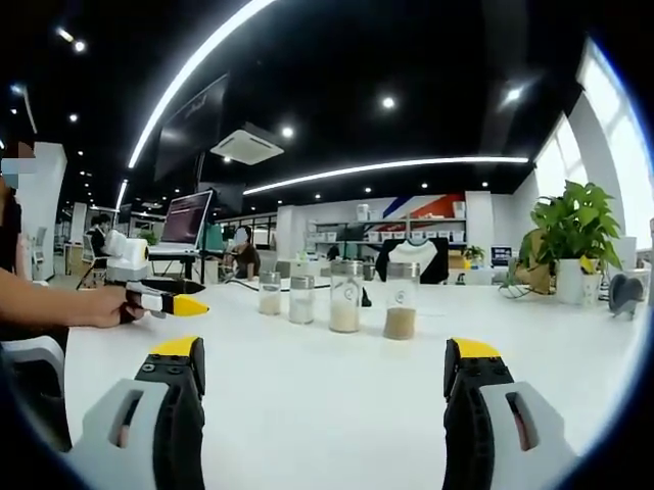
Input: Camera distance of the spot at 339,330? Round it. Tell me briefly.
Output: It's about 33 centimeters away.
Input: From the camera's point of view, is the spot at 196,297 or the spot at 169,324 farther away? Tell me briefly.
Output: The spot at 196,297 is further.
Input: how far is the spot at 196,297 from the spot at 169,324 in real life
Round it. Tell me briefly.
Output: 23 centimeters or so.
